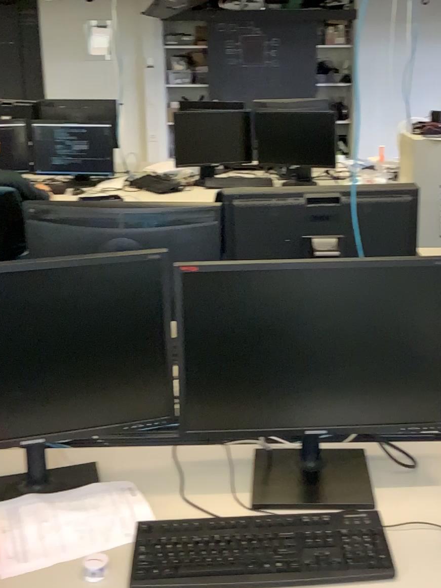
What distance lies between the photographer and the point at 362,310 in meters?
1.61

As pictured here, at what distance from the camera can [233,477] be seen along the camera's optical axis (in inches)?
68.4

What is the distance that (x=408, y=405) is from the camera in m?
1.64

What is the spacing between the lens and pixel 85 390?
161cm

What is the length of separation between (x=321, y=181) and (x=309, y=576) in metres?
1.21

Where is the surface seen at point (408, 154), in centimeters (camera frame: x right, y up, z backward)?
(107, 79, -450)

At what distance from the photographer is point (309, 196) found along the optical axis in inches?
86.8

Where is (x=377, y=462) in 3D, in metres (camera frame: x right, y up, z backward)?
(0.34, -0.37, -1.78)

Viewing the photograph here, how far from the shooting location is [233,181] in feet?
7.57

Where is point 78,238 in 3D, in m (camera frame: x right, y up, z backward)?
(-0.40, 0.16, -2.28)

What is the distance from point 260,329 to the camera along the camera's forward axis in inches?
63.5

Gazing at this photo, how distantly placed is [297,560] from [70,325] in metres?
0.60

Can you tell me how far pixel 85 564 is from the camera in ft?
4.82

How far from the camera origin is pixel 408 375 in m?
1.63

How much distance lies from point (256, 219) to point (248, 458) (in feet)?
2.28
